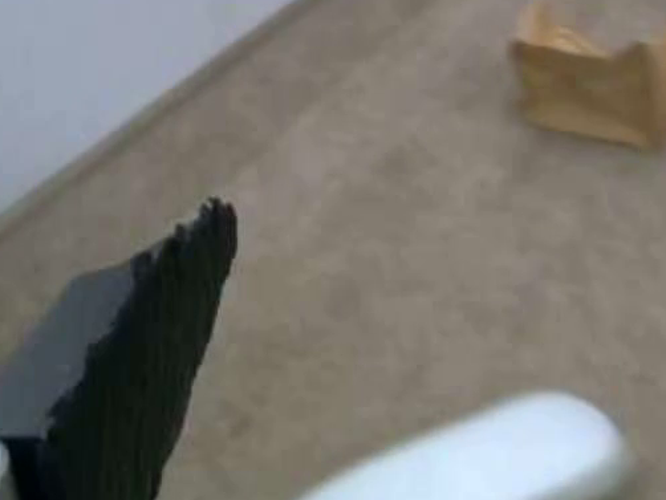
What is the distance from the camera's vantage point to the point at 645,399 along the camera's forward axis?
40.7 centimetres

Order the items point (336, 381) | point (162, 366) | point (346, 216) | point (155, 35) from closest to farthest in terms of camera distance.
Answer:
point (162, 366) < point (336, 381) < point (346, 216) < point (155, 35)

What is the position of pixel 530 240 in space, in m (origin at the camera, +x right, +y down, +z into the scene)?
(0.164, -0.006, 0.518)

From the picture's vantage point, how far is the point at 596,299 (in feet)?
1.531

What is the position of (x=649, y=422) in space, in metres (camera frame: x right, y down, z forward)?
(0.208, 0.086, 0.397)

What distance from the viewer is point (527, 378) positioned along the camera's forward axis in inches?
17.33

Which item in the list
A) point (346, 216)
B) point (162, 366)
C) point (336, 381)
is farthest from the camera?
point (346, 216)

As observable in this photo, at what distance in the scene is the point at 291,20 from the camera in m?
0.828

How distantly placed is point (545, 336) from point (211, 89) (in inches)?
18.51

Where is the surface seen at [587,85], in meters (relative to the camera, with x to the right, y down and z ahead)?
(0.224, -0.109, 0.539)

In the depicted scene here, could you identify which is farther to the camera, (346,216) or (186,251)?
(346,216)

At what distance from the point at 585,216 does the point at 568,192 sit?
0.028m

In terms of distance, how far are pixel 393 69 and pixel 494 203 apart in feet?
0.712

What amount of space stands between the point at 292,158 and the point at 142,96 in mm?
182

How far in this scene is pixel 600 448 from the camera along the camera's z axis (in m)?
0.363

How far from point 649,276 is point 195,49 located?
521 millimetres

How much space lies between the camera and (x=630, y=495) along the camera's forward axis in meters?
0.373

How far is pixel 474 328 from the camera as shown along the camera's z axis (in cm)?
47.9

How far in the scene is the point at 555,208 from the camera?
0.532 meters

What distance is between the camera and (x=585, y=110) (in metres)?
0.557

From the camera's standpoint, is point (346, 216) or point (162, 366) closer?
point (162, 366)

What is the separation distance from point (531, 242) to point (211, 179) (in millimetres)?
321

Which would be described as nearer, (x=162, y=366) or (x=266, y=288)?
(x=162, y=366)
